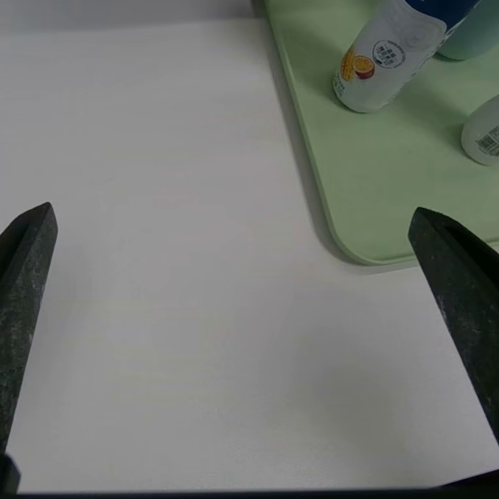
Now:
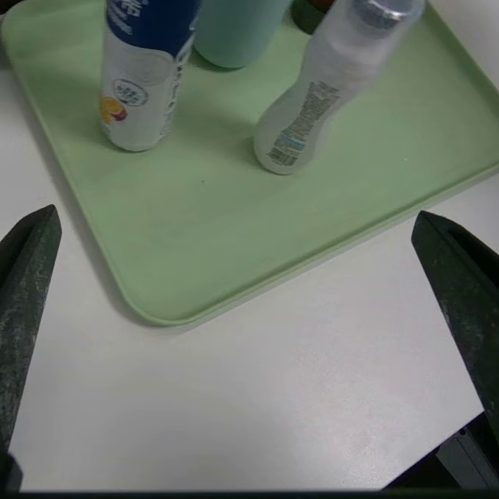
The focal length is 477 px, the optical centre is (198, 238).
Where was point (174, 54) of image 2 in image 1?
[449, 26]
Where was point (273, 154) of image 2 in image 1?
[482, 142]
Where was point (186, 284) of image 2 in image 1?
[381, 234]
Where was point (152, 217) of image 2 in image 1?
[363, 170]
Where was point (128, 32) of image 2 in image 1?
out of view
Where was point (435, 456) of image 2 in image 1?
out of view
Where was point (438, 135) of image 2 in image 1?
out of view
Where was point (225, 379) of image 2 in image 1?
[401, 322]
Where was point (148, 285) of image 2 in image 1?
[350, 226]
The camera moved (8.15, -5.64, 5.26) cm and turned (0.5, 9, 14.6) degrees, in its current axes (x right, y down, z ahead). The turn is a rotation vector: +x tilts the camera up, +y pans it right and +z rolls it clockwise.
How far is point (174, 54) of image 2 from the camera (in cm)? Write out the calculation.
Same point in image 1: (449, 26)
Lens distortion: small
Corrected for the turn = (449, 26) rotated by (-0.5, -9, -14.6) degrees = (304, -1)
Parallax in x = 304 - 174 = 130 px
Pixels from centre = 304 - 198 = 106 px
Depth = (focal length * move right - pixels from centre * move ahead) / parallax = (477 * 8.15 - 106 * 5.26) / 130 = (3887.55 - 557.56) / 130 = 3329.99 / 130 = 25.6 cm
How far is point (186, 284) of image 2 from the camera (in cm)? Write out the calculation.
Same point in image 1: (381, 234)
Lens distortion: small
Corrected for the turn = (381, 234) rotated by (-0.5, -9, -14.6) degrees = (294, 204)
Parallax in x = 294 - 186 = 108 px
Pixels from centre = 294 - 198 = 96 px
Depth = (focal length * move right - pixels from centre * move ahead) / parallax = (477 * 8.15 - 96 * 5.26) / 108 = (3887.55 - 504.96) / 108 = 3382.59 / 108 = 31.3 cm
